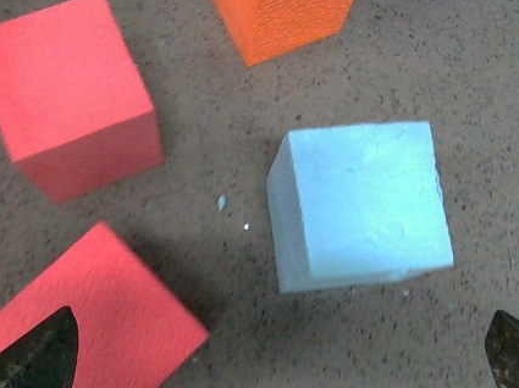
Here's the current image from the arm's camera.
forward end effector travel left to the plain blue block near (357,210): 8.8 cm
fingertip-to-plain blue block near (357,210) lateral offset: right 3.8 cm
